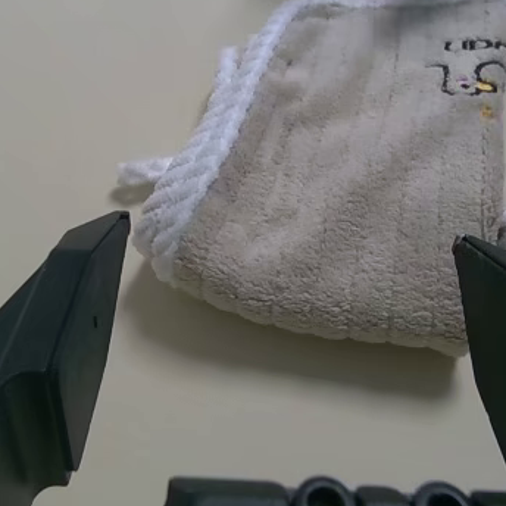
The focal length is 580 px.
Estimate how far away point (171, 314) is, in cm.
23.1
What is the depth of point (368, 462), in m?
0.189
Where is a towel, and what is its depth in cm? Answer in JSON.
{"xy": [318, 199], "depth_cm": 22.3}
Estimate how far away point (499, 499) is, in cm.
6.4
